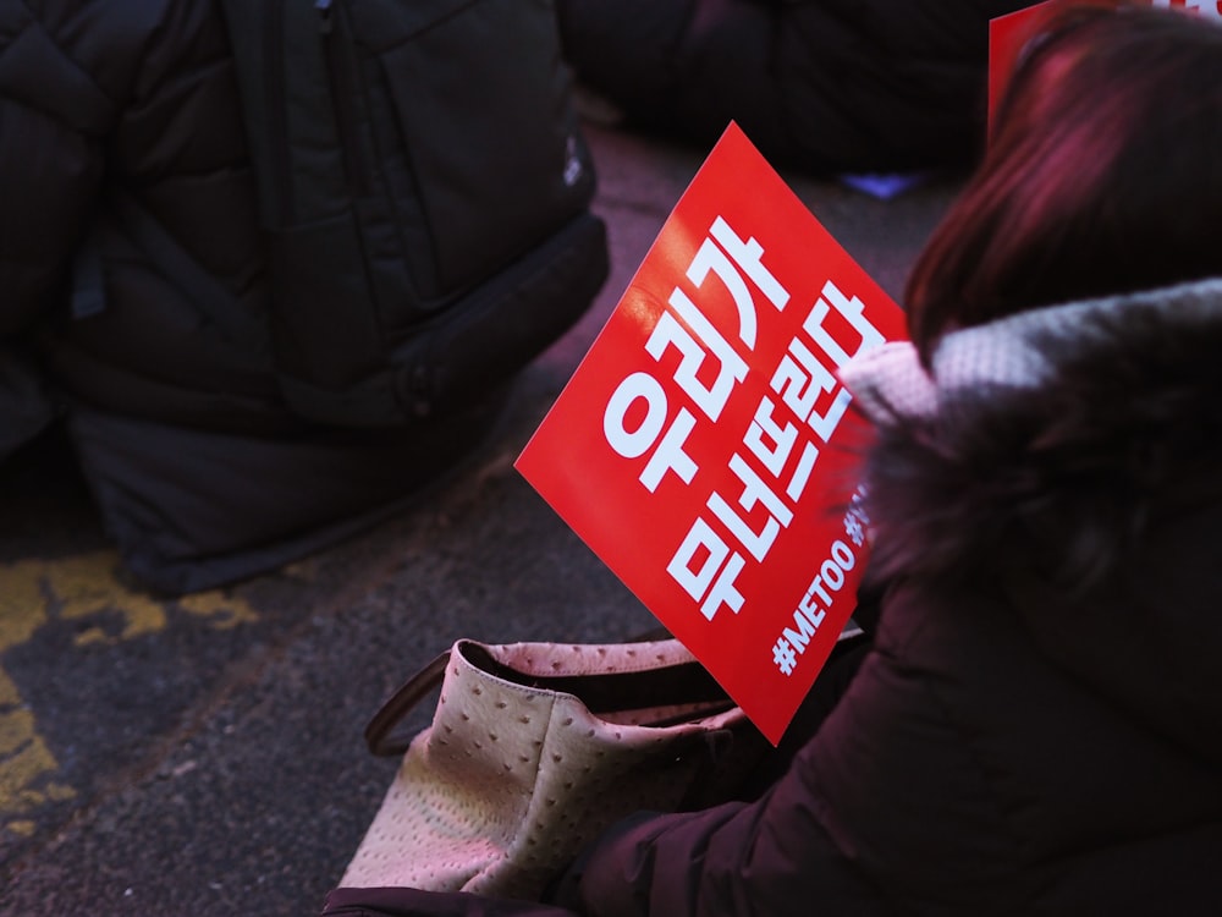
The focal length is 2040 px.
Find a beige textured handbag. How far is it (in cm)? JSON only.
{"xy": [541, 761], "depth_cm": 148.2}
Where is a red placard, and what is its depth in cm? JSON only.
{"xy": [726, 433], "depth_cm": 149.8}
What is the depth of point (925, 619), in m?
1.250
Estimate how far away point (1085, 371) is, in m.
1.192
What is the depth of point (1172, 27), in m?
1.207
